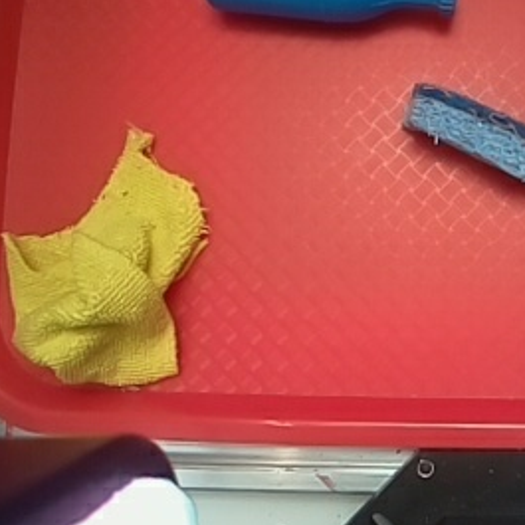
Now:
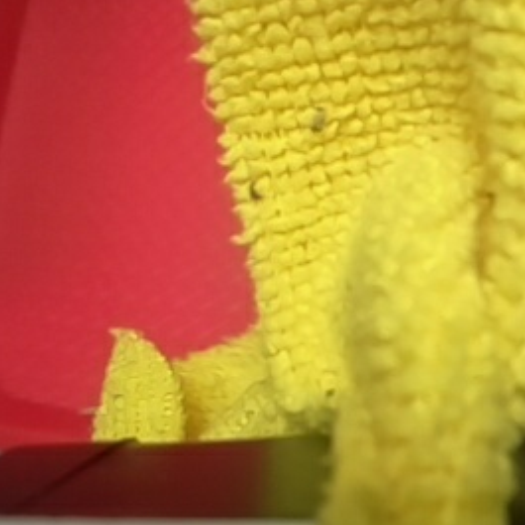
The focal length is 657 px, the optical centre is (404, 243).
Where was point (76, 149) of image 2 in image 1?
[86, 151]
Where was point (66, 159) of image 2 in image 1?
[77, 160]
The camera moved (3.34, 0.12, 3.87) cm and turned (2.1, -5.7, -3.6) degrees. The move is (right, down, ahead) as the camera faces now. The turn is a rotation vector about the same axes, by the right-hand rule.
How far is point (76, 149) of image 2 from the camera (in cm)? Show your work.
Match in image 1: (86, 151)
Lens distortion: too large to triangulate
Depth by eye ≈ 33.1 cm
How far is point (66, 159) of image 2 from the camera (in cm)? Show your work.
Match in image 1: (77, 160)
Lens distortion: too large to triangulate
Depth by eye ≈ 33.1 cm
